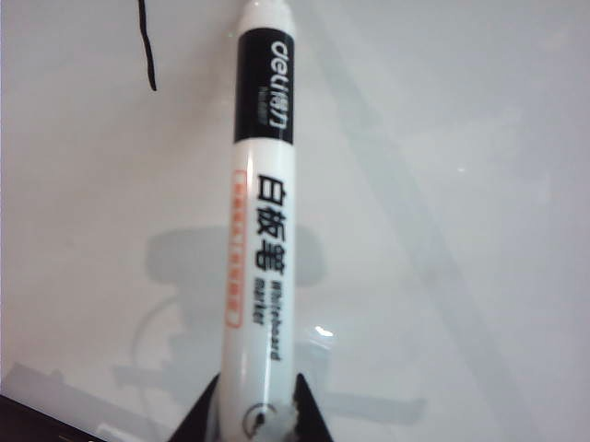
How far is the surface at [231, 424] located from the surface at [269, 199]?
Close to 0.05m.
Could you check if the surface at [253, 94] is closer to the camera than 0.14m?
Yes.
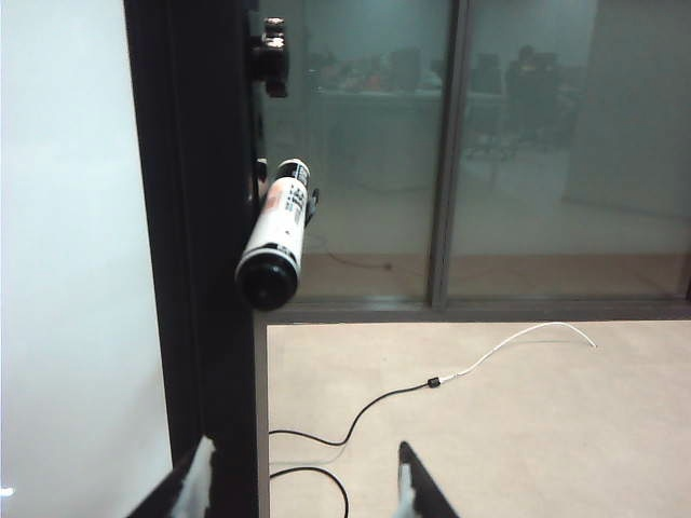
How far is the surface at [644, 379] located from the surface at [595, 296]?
Close to 0.39m.
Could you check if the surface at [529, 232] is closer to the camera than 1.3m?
No.
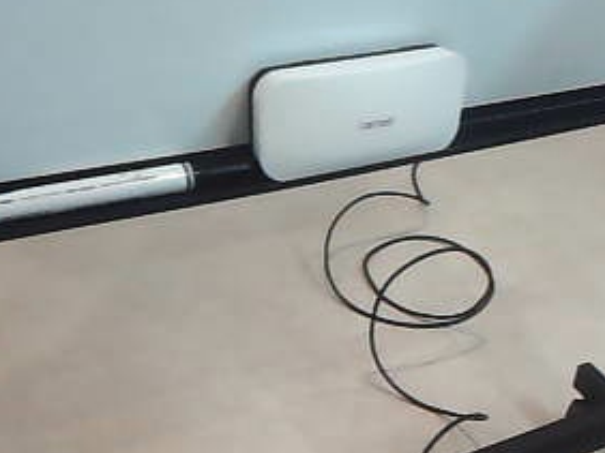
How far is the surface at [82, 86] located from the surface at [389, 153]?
Close to 0.17m.
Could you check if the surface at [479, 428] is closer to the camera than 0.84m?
No.
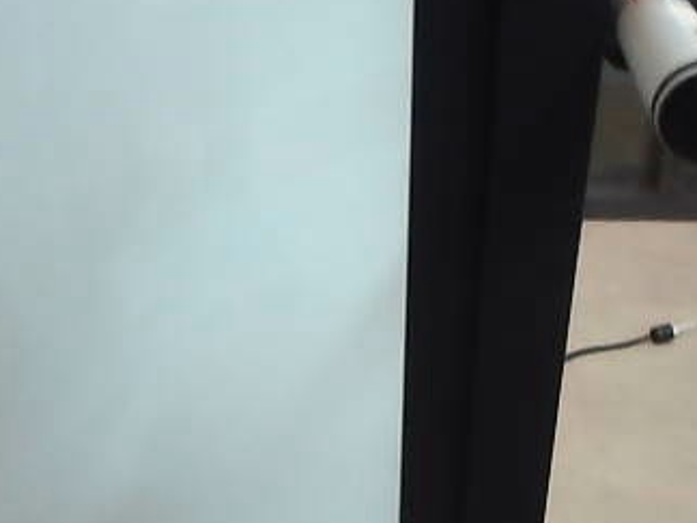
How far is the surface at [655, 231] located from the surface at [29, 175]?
Close to 1.76m.
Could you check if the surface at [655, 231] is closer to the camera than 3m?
Yes.
